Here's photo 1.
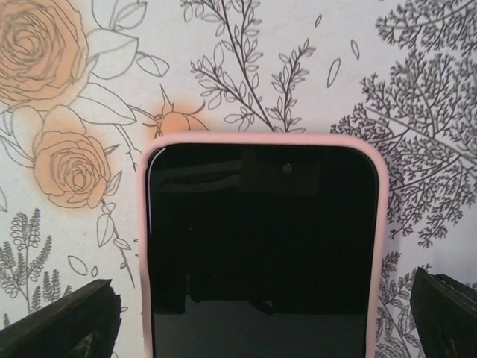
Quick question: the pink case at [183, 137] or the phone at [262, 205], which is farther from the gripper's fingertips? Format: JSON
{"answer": "pink case"}
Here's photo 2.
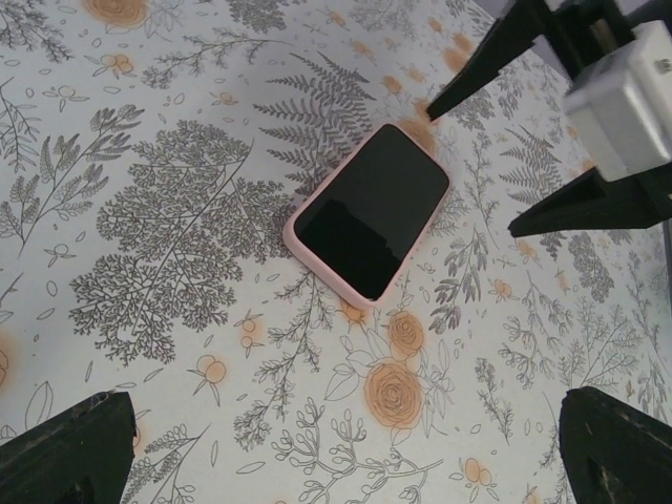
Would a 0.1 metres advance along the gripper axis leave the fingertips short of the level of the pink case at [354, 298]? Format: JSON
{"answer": true}
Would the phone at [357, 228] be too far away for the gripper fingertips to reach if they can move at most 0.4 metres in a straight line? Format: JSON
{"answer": false}
